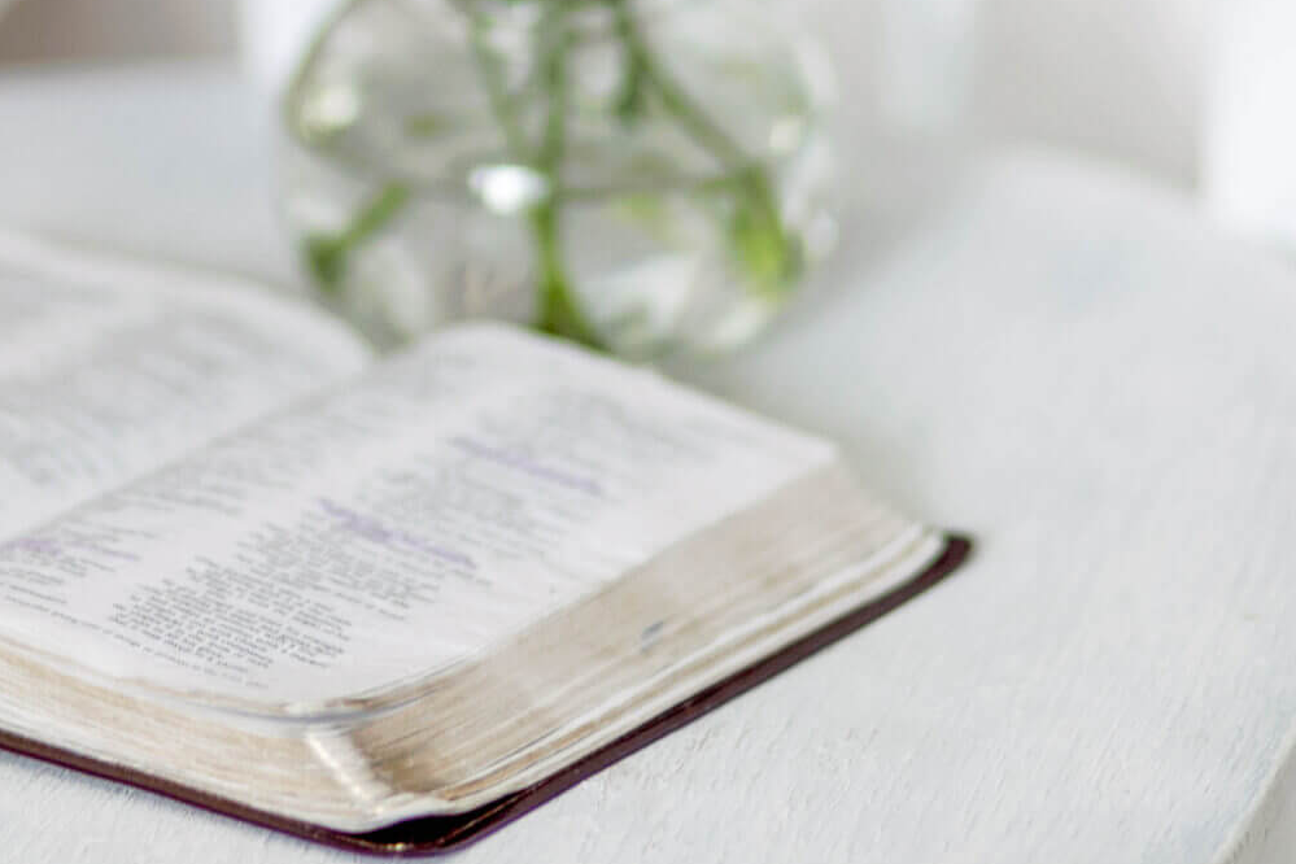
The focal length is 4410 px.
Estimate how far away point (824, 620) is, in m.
0.708
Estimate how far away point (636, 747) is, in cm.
67.4
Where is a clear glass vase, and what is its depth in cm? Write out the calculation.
Position in the image: (561, 139)
Edge pixels: (282, 145), (827, 139)
Size in the image = √((827 - 282)² + (145 - 139)²) = 545 px
Physical size ≈ 10.0 cm
Distance from the camera = focal length × physical size / size in the image = 4410 × 10.0 / 545 = 80.9 cm
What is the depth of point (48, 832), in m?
0.653
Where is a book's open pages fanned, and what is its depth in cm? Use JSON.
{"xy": [169, 537], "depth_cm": 69.8}
